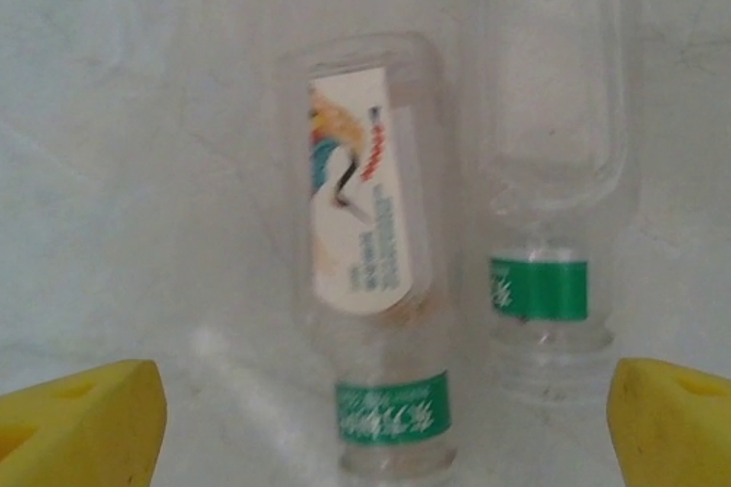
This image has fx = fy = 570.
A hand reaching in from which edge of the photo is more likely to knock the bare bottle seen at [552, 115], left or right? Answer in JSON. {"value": "right"}
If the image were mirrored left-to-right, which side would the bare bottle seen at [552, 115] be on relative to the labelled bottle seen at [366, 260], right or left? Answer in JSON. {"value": "left"}
